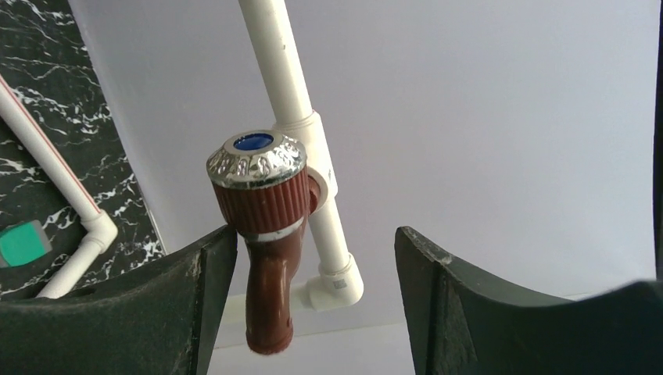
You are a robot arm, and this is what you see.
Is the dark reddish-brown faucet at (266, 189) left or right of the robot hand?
left
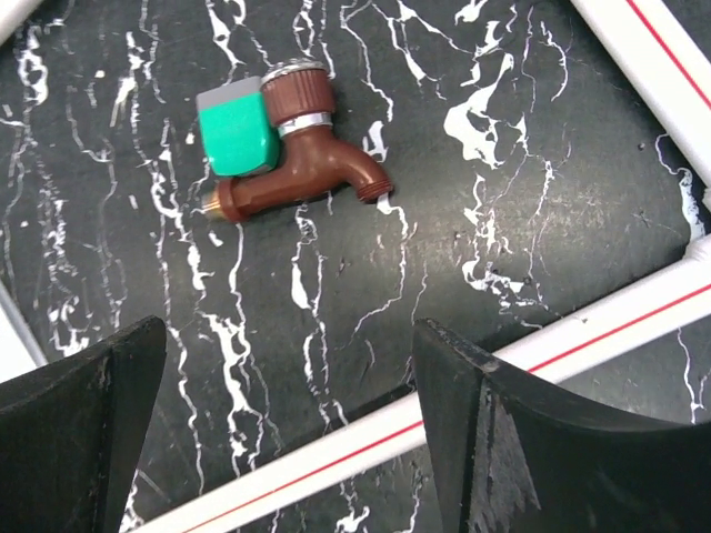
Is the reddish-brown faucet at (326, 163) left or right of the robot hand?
right
